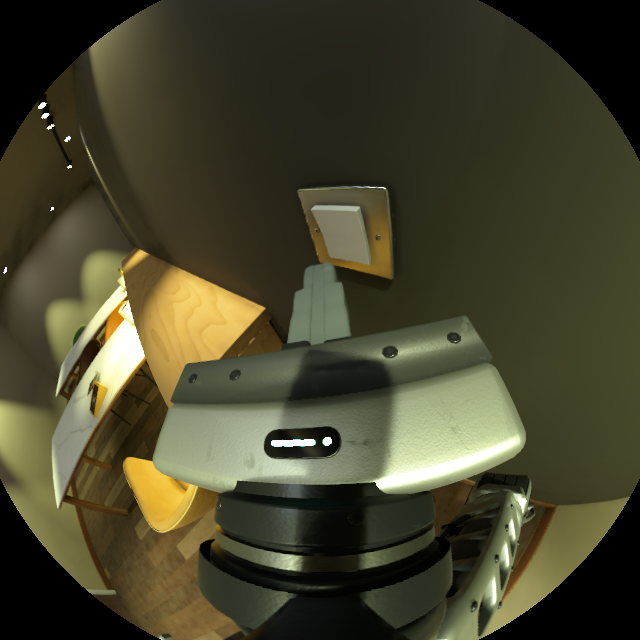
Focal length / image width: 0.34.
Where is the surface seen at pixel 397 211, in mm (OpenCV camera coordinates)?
(58, -81, 140)

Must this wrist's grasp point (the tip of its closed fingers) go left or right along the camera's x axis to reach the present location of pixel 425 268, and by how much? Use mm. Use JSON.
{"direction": "right", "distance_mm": 87}

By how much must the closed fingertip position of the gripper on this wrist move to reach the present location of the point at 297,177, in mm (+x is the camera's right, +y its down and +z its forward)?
(-22, -99, 16)

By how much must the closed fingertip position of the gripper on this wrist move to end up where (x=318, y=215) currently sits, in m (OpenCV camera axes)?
(-0.003, -0.057, 0.016)

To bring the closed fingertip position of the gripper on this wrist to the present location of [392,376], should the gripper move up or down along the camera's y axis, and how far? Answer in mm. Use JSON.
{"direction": "down", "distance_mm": 46}

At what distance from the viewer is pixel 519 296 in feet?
0.378

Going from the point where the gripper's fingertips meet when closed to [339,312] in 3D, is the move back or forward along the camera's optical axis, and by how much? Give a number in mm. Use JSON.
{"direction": "back", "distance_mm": 52}

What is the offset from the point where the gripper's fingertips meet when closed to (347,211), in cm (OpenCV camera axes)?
(1.9, -5.0, -0.4)

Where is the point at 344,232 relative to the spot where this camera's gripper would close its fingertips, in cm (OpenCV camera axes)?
(1.9, -4.2, 1.9)

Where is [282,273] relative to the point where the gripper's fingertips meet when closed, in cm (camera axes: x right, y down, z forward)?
(-5.8, -3.9, 16.4)

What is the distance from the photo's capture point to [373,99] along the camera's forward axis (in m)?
0.080

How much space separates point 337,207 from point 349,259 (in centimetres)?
5.4

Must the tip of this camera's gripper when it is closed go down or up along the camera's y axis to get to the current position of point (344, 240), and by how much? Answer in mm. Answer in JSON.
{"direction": "up", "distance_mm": 38}

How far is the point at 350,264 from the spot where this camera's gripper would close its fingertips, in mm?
65

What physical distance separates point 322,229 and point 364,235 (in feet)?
0.134

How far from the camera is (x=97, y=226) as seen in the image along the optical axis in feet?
7.254

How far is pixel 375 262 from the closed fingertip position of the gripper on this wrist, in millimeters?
61

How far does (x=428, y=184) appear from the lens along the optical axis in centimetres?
10.9

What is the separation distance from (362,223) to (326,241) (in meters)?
0.047

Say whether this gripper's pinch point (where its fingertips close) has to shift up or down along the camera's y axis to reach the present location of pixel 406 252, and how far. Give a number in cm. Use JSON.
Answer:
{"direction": "up", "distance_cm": 2.5}
